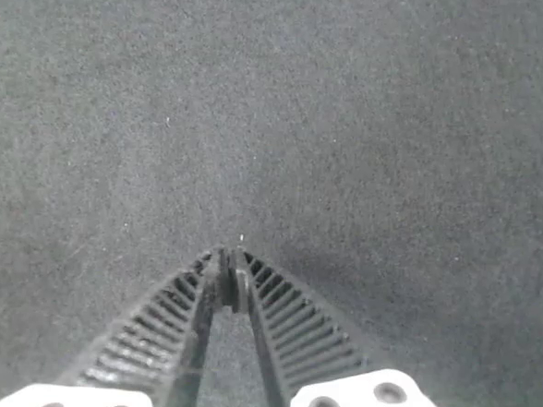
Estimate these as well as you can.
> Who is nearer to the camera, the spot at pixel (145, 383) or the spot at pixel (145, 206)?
The spot at pixel (145, 383).
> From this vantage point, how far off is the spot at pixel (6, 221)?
Roughly 14.9 cm.
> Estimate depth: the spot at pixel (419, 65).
Roughly 13.9 cm.
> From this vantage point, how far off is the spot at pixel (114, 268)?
Roughly 14.5 cm.
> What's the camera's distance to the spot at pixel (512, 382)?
Roughly 13.3 cm.
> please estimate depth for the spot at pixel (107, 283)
Roughly 14.6 cm.
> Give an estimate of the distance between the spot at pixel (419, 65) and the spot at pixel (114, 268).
Roughly 12.4 cm.
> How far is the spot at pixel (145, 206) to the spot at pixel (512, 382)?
Roughly 13.1 cm.
